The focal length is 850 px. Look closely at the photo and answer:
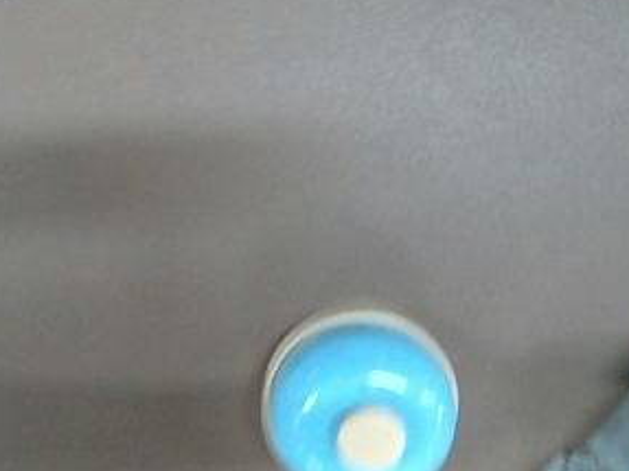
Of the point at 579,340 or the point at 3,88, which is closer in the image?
the point at 3,88

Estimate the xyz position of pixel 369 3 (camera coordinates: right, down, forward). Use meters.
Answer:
(0.017, -0.074, 0.275)

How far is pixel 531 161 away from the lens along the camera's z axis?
11.19 inches

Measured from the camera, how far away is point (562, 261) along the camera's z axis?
0.948 ft

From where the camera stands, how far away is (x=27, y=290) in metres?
0.279

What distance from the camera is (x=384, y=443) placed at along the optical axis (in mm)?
253

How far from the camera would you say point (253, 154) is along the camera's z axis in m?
0.279

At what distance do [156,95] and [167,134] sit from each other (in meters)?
0.013

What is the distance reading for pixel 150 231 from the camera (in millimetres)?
279

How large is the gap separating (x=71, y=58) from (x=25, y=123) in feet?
0.086

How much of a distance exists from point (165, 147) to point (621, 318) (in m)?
0.162

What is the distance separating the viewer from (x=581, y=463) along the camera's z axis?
28.5 cm

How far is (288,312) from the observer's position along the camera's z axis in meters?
0.286

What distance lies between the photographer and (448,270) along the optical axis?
0.943 ft

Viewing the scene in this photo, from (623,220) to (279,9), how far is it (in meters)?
0.132

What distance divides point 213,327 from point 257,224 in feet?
0.125

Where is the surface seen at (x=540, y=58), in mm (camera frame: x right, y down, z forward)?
(71, -56, 280)

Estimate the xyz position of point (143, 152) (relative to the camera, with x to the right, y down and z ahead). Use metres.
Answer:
(-0.056, -0.027, 0.276)
